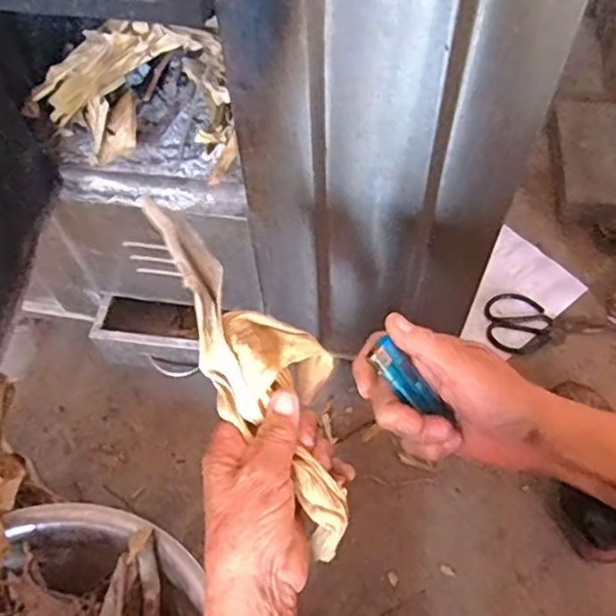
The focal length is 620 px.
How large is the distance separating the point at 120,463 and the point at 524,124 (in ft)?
2.75

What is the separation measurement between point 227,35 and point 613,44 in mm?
994

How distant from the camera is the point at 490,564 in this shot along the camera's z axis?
2.464 feet

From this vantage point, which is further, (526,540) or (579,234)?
(579,234)

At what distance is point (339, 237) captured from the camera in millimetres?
584

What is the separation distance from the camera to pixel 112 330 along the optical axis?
0.72 meters

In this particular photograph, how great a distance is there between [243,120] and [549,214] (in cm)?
70.5

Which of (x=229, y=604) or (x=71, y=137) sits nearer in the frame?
(x=229, y=604)

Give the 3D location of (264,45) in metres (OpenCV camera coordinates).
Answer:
(-0.029, -0.175, 0.411)

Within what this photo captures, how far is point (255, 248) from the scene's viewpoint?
60.7 centimetres

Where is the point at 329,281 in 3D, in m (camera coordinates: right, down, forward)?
(0.023, -0.028, 0.650)

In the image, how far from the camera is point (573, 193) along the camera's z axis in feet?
3.28

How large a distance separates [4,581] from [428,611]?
47.4 centimetres

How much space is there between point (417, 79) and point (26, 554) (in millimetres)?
618

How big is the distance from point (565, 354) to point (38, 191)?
28.44 inches

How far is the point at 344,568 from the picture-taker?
748 millimetres

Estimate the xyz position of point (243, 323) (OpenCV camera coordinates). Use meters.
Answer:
(-0.038, 0.009, 0.366)

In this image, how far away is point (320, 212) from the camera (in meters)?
0.55

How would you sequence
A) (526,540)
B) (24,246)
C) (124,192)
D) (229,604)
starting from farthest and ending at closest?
(526,540) > (124,192) > (24,246) > (229,604)

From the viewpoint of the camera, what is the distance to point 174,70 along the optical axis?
63.1 centimetres

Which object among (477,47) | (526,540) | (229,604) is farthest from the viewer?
(526,540)

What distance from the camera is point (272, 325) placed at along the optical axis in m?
0.38
